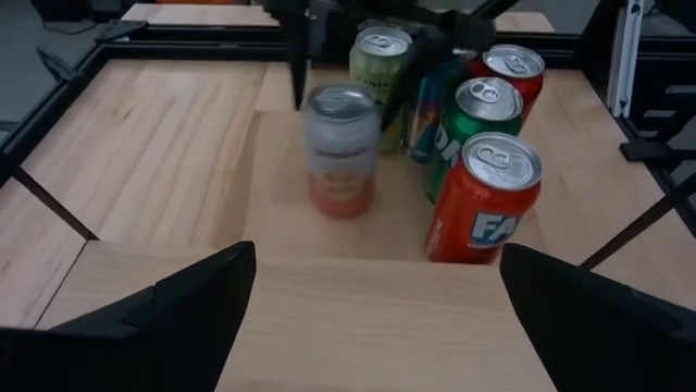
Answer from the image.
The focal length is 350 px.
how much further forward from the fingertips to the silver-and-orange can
0.188 m.
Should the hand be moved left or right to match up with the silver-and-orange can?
Left.
